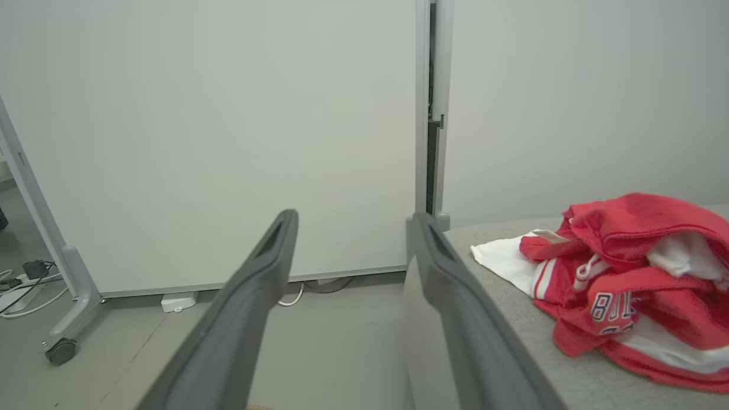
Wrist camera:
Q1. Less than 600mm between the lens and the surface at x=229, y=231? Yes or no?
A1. no

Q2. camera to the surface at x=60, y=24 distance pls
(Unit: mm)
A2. 555

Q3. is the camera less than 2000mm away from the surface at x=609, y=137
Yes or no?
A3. yes

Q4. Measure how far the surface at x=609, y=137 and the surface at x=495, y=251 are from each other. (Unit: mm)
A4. 628

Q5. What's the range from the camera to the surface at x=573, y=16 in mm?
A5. 632

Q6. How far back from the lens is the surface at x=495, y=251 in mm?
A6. 410

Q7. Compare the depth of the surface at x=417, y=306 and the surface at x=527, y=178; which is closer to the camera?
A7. surface at x=417, y=306

